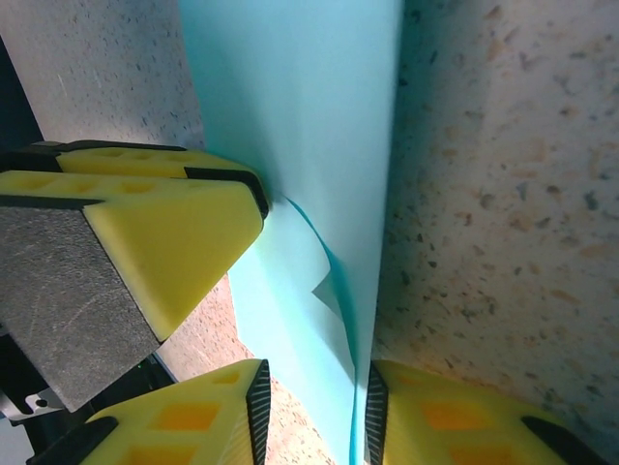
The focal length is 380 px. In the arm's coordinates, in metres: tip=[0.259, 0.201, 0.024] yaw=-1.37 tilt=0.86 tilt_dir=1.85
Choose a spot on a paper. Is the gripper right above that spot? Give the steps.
Paper: at (295, 77)
Where the gripper would land: (362, 344)
Offset right in the image ≈ -0.024 m
Offset up in the image ≈ 0.065 m
Image right, in the arm's axes = (cos(yaw), sin(yaw)) = (cos(-1.37), sin(-1.37)) = (0.199, -0.980)
Image up, in the arm's axes = (-sin(yaw), cos(yaw)) = (0.980, 0.199)
Move = offset right × image right + offset up × image up = -0.024 × (0.199, -0.980) + 0.065 × (0.980, 0.199) = (0.059, 0.036) m
Target = tip + move = (0.259, 0.201) + (0.059, 0.036) = (0.318, 0.237) m
Length of the move = √(0.059² + 0.036²) = 0.069 m
Lined up (within 0.02 m)? 0.069 ≥ 0.02, so no
